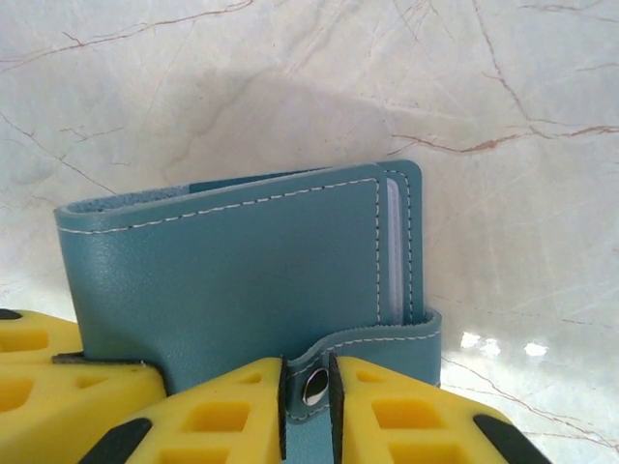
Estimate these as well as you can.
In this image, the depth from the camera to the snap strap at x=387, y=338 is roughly 0.096 metres.
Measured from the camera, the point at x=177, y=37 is 0.110 metres away.
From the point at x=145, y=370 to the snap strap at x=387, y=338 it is 0.057 metres.
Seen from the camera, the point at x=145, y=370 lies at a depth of 0.081 metres.
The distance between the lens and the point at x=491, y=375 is 0.107 metres.
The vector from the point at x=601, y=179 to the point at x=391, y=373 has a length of 0.068 metres.
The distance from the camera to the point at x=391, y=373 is 0.078 metres.
